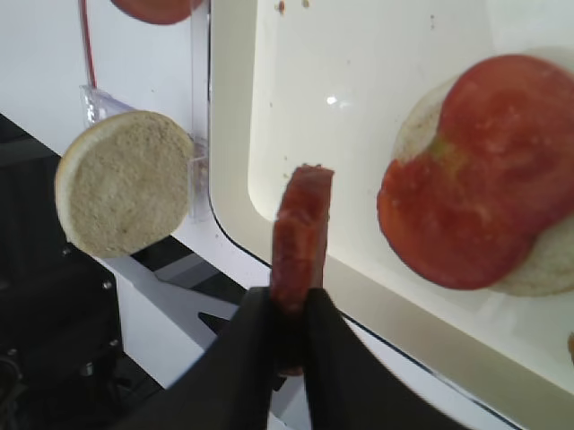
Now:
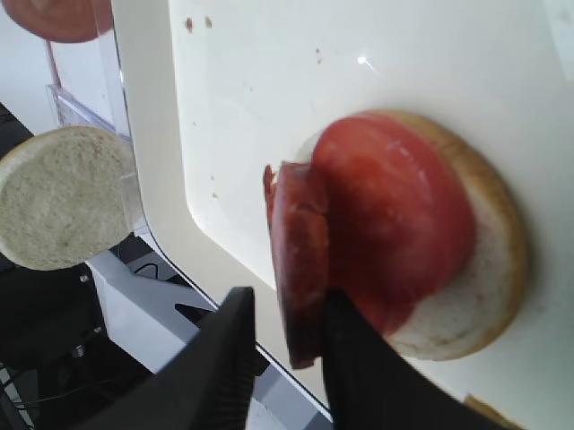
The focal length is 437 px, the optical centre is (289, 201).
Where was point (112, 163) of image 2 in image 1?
[174, 150]
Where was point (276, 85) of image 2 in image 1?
[381, 55]
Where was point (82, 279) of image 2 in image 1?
[105, 285]
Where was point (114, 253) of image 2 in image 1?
[139, 261]
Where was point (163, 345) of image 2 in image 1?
[180, 356]
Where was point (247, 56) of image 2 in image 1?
[349, 31]
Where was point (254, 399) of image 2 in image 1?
[272, 414]
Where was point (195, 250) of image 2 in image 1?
[258, 233]
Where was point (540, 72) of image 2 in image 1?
out of view
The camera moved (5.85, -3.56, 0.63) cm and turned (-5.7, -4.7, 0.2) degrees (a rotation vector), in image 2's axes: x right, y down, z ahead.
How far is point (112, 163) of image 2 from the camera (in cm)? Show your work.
In image 1: (174, 150)
Lens distortion: small
Corrected for the turn = (174, 150) rotated by (5.7, 4.7, -0.2) degrees = (210, 107)
Disparity in x = 210 - 112 = 98 px
Pixels from centre = 210 - 289 = -79 px
Depth = (focal length * move right - pixels from centre * move ahead) / disparity = (437 * 5.85 - (-79) * 0.63) / 98 = (2556.45 - (-49.77)) / 98 = 2606.22 / 98 = 26.6 cm
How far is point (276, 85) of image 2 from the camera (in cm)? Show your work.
In image 1: (381, 55)
Lens distortion: small
Corrected for the turn = (381, 55) rotated by (5.7, 4.7, -0.2) degrees = (423, 1)
Disparity in x = 423 - 276 = 147 px
Pixels from centre = 423 - 289 = 134 px
Depth = (focal length * move right - pixels from centre * move ahead) / disparity = (437 * 5.85 - 134 * 0.63) / 147 = (2556.45 - 84.42) / 147 = 2472.03 / 147 = 16.8 cm
